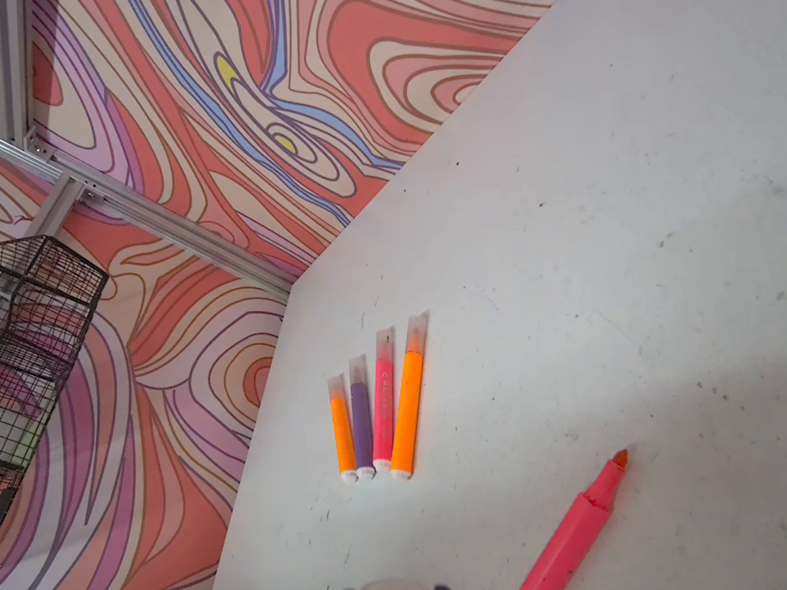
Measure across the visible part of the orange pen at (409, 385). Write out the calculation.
Actual span: about 13.5 cm
Opposite edges: (400, 478), (417, 315)
Span in the image = sqrt((417 - 400)^2 + (478 - 315)^2) = 164 px
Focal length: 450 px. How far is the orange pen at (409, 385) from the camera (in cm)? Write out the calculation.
Distance from the camera = focal length * actual span / span in the image = 450 * 13.5 / 164 = 37.0 cm
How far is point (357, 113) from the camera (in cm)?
58.0
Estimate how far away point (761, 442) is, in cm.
16.9
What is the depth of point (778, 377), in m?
0.171
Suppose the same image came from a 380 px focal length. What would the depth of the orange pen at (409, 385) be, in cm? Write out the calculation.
Distance from the camera = focal length * actual span / span in the image = 380 * 13.5 / 164 = 31.3 cm
